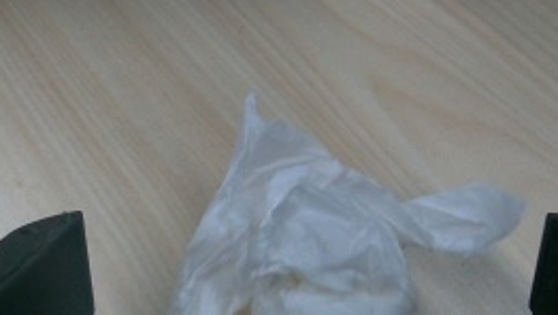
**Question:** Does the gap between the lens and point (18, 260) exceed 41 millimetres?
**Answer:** yes

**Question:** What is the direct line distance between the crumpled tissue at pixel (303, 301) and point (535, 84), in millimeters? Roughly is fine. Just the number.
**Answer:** 140

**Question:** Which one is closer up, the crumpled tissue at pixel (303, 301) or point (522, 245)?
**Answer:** crumpled tissue at pixel (303, 301)

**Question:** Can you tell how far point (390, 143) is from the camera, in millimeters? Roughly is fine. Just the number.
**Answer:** 161

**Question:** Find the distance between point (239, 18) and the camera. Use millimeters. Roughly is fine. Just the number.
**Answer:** 185

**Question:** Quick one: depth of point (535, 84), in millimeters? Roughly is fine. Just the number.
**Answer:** 178

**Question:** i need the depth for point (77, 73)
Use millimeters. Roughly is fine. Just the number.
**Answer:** 167

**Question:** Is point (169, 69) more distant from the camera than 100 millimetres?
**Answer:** yes

